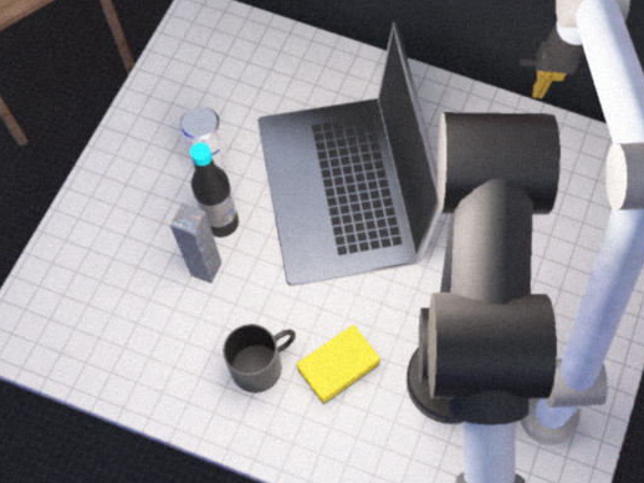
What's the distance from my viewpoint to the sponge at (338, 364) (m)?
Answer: 1.43 m
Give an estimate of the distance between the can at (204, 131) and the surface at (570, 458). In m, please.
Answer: 0.79 m
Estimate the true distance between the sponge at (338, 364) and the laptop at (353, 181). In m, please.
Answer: 0.34 m
